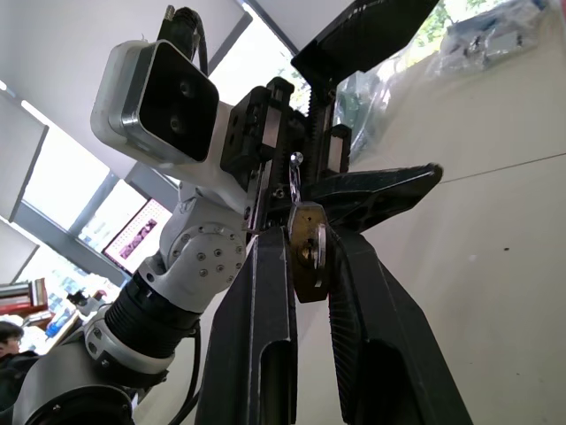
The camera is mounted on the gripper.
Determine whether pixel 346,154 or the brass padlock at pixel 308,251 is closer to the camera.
The brass padlock at pixel 308,251.
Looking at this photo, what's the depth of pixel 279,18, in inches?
32.3 inches.
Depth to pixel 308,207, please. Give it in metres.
0.095 metres.
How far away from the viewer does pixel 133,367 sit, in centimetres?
22.2 centimetres.
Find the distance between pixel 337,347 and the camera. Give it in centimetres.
7.4 centimetres.
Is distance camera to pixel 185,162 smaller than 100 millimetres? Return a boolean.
False
